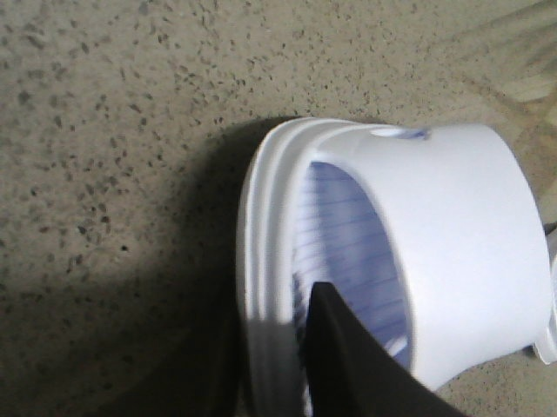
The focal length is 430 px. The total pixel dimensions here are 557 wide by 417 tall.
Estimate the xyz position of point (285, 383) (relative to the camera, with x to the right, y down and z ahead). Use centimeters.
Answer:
(0.1, 4.2, 9.5)

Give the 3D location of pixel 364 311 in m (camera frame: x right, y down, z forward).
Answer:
(0.026, 0.037, 0.132)

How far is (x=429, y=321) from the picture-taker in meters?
0.115

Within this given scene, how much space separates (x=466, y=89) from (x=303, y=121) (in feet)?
0.688

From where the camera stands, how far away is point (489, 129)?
0.539 feet

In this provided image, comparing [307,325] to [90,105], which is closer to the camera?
[307,325]

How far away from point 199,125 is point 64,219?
0.050 metres

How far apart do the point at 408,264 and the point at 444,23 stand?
23.1 centimetres

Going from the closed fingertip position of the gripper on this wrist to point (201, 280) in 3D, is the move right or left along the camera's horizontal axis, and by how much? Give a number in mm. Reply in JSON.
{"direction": "left", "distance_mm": 23}

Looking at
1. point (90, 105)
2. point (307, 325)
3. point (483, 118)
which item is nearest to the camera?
point (307, 325)

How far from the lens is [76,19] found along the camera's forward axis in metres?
0.113

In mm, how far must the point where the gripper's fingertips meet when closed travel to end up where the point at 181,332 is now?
29

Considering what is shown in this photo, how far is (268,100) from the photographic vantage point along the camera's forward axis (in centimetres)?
15.9

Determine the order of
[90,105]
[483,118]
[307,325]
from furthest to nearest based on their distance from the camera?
[483,118], [90,105], [307,325]

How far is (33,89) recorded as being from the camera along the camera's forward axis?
4.06 inches

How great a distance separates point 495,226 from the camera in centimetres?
13.6

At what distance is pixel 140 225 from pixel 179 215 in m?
0.013

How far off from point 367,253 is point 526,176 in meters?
0.304

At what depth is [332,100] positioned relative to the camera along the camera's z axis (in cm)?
18.8

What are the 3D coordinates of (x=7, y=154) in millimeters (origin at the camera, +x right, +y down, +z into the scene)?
(-61, -8, 97)

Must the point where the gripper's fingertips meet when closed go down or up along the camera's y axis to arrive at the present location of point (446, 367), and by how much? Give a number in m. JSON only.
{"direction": "down", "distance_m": 0.018}

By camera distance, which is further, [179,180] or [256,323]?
[179,180]

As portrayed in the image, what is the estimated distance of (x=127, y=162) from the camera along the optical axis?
11.7 centimetres

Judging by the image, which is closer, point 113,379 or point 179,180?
point 113,379

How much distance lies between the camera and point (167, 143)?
12.7 centimetres

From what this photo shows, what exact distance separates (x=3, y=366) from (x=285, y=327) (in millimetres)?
60

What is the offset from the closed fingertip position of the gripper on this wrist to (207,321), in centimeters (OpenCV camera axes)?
(-1.4, -0.6, -2.8)
